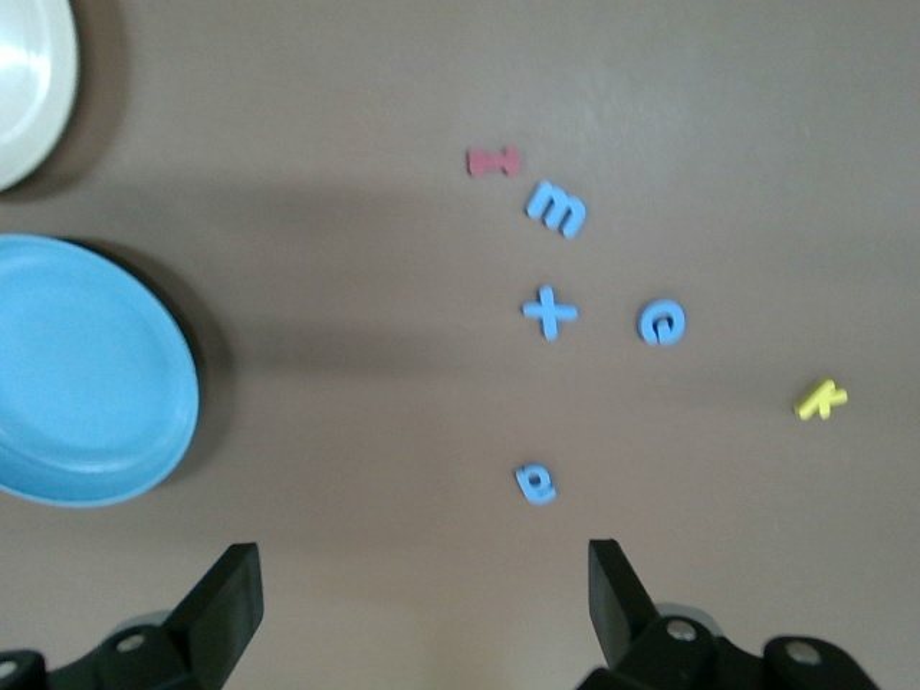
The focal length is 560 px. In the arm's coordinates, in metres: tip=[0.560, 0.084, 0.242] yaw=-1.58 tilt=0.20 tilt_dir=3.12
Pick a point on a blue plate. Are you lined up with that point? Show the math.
Blue plate: at (97, 367)
Going straight down, the gripper lands at: (444, 325)
Error right in the picture ≈ -0.251 m
Error up in the picture ≈ -0.024 m
Picture right, in the arm's axes = (cos(yaw), sin(yaw)) = (cos(-1.58), sin(-1.58)) = (-0.009, -1.000)
Picture up, in the arm's axes = (-sin(yaw), cos(yaw)) = (1.000, -0.009)
Move = error right × picture right + error up × picture up = -0.251 × (-0.009, -1.000) + (-0.024) × (1.000, -0.009) = (-0.022, 0.251) m
New position = tip + move = (0.560, 0.084) + (-0.022, 0.251) = (0.538, 0.335) m
Length of the move = √((-0.022)² + 0.251²) = 0.252 m
Lined up (within 0.02 m)? 0.252 ≥ 0.02, so no
